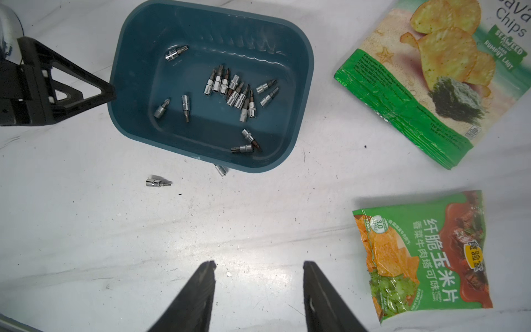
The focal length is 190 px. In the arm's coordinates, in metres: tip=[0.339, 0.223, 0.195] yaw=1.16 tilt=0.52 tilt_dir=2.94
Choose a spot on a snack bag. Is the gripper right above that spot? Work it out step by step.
Snack bag: pixel (423, 241)
Where the gripper would land: (275, 209)
Offset right in the picture ≈ 0.184 m
Offset up in the picture ≈ -0.027 m
Picture right, in the arm's axes = (cos(yaw), sin(yaw)) = (cos(1.16), sin(1.16)) = (0.399, 0.917)
Picture up, in the arm's axes = (-sin(yaw), cos(yaw)) = (-0.917, 0.399)
Move = offset right · picture right + offset up · picture up = 0.184 · (0.399, 0.917) + (-0.027) · (-0.917, 0.399) = (0.098, 0.158) m
Goal = tip + move = (0.339, 0.223) + (0.098, 0.158) = (0.437, 0.381) m
Length of the move = √(0.098² + 0.158²) = 0.186 m
Lined up (within 0.02 m)? 0.186 ≥ 0.02, so no
